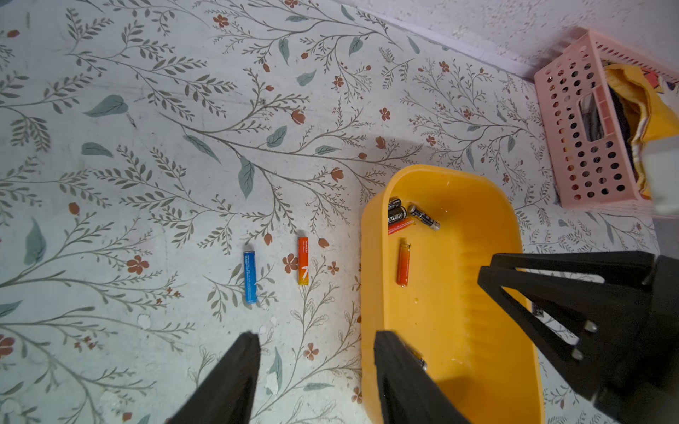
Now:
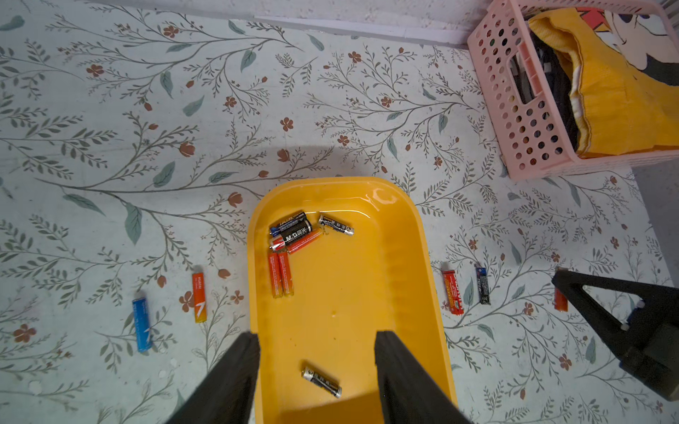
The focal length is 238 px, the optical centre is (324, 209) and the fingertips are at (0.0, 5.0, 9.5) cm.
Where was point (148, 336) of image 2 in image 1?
[256, 290]
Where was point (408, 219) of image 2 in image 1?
[505, 224]
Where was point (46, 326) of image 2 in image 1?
[159, 261]
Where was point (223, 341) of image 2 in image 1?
[319, 308]
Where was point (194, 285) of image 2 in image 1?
[300, 248]
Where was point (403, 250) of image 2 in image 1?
[482, 252]
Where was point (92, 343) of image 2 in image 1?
[200, 287]
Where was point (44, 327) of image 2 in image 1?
[157, 262]
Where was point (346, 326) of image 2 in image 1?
[424, 314]
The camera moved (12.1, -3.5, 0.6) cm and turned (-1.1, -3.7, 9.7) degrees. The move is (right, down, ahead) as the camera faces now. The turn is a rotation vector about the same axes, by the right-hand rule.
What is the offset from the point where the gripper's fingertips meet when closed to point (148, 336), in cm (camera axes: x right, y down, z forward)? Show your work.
In image 1: (256, 290)
Lens distortion: small
Without the rotation = (256, 290) rotated by (1.1, 3.7, -9.7) degrees = (286, 293)
Shift in x = 286 - 148 = 138 px
Pixels from centre = 286 - 324 = -38 px
Depth = (focal length × move right - pixels from centre × move ahead) / shift = (238 × 12.1 - (-38) × 0.6) / 138 = (2879.8 - (-22.8)) / 138 = 2902.6 / 138 = 21.0 cm
Right of the camera ≈ -15.6 cm
Down from the camera ≈ 10.5 cm
From the fingertips = (right, down, depth) - fingertips = (-15.6, 10.5, 21.0) - (0.0, 5.0, 9.5) = (-15.6, 5.5, 11.5) cm
Is that point where the fingertips would close? no
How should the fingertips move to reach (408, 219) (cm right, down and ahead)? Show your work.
In image 1: (505, 224)
Lens distortion: small
Without the rotation = (505, 224) rotated by (1.1, 3.7, -9.7) degrees = (530, 186)
Shift in x = 530 - 408 = 122 px
Pixels from centre = 530 - 324 = 206 px
Depth = (focal length × move right - pixels from centre × move ahead) / shift = (238 × 12.1 - 206 × 0.6) / 122 = (2879.8 - 123.6) / 122 = 2756.2 / 122 = 22.6 cm
Right of the camera = (x - centre x) × depth / focal length = (408 - 324) × 22.6 / 238 = 8.0 cm
Down from the camera = (y - centre y) × depth / focal length = (219 - 209) × 22.6 / 238 = 0.9 cm
From the fingertips = (right, down, depth) - fingertips = (8.0, 0.9, 22.6) - (0.0, 5.0, 9.5) = (8.0, -4.1, 13.1) cm
Is that point where the fingertips would close? no
